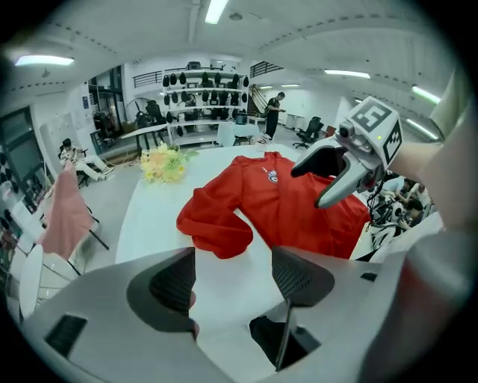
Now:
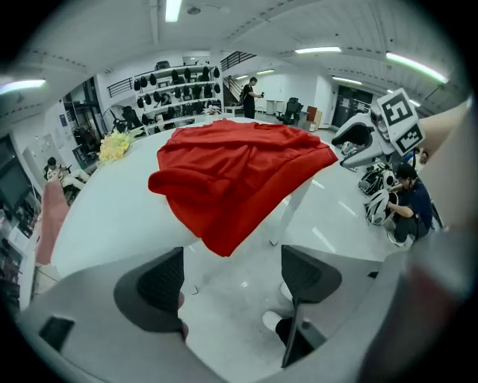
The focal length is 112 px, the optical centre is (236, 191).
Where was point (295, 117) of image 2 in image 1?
[314, 136]
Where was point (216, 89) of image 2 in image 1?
[243, 98]
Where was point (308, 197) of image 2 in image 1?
hidden
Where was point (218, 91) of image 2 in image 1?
[244, 100]
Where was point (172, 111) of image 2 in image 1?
[196, 113]
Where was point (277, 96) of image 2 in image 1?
[298, 111]
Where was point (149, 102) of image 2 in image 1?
[175, 101]
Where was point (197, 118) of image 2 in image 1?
[221, 125]
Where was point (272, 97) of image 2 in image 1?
[293, 111]
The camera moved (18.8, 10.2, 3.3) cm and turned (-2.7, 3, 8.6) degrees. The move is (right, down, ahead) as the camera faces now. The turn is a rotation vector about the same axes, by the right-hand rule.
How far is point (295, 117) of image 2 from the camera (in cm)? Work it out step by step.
In image 1: (314, 136)
Lens distortion: too large to triangulate
Depth by eye ≈ 303.2 cm
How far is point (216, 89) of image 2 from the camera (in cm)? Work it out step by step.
In image 1: (243, 98)
Lens distortion: too large to triangulate
Depth by eye ≈ 224.5 cm
